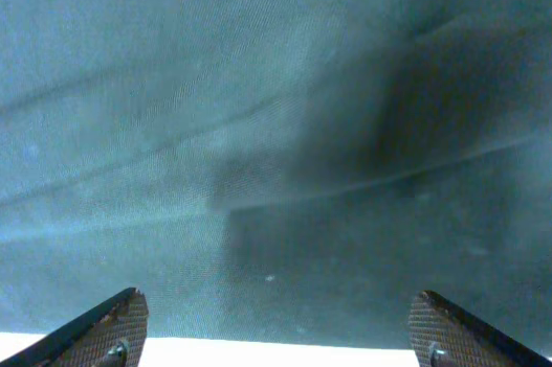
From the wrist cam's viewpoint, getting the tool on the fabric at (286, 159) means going up.
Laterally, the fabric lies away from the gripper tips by 0.3 cm right.
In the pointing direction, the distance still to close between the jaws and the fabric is 5.7 cm.
